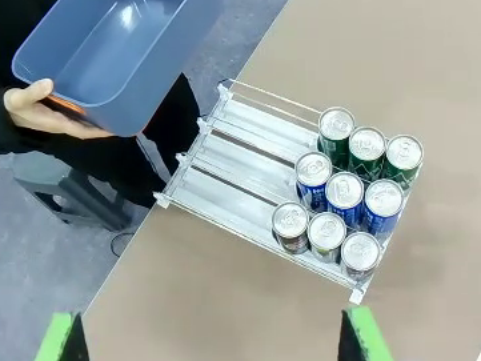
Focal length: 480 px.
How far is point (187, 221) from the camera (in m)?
0.809
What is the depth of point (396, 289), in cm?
68.6
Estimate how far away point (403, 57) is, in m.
0.822
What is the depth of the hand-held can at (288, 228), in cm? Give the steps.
Physical size: about 4.7 cm
Edges: (272, 228), (307, 228)
Apparent size = 307 - 272 = 35 px
Distance from the camera = focal length * physical size / apparent size = 480 * 4.7 / 35 = 64.5 cm
